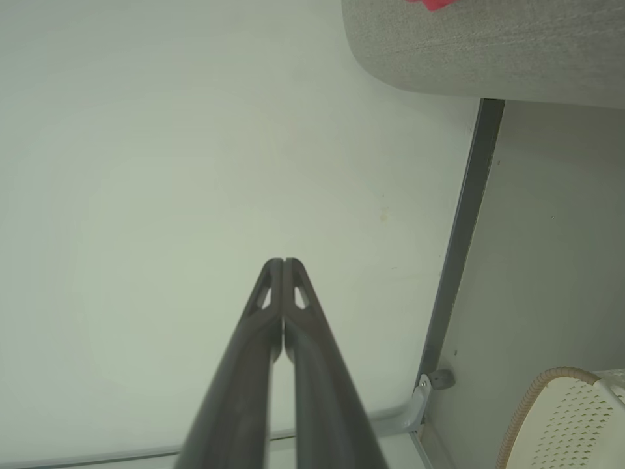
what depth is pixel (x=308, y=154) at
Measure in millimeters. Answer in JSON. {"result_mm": 566}
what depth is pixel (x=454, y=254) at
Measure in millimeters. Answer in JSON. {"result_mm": 726}
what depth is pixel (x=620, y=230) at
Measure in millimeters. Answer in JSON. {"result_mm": 426}
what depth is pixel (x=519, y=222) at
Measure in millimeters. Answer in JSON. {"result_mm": 592}
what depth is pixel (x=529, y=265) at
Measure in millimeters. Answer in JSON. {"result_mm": 573}
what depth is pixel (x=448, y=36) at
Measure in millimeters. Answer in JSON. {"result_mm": 227}
